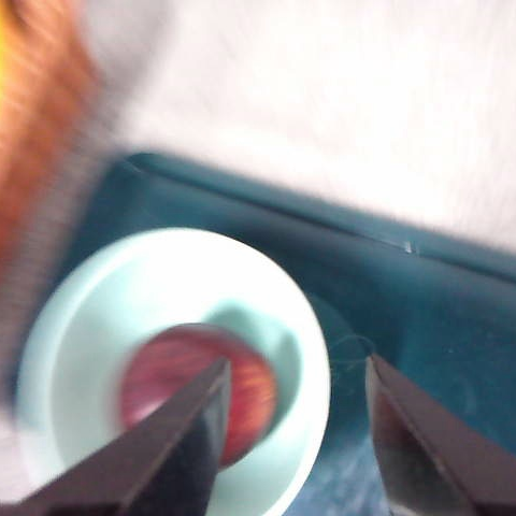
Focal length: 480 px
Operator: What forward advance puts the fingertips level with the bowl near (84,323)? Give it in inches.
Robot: 3.3 inches.
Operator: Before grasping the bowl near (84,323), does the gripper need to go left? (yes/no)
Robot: Yes.
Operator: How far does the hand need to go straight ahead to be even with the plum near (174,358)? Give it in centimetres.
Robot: 5.8 centimetres.
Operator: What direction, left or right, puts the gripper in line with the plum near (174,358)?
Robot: Left.
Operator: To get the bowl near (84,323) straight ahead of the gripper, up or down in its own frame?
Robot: Down.
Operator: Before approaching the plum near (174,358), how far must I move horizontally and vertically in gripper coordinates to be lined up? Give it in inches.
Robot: 1.9 inches to the left, 1.3 inches down.
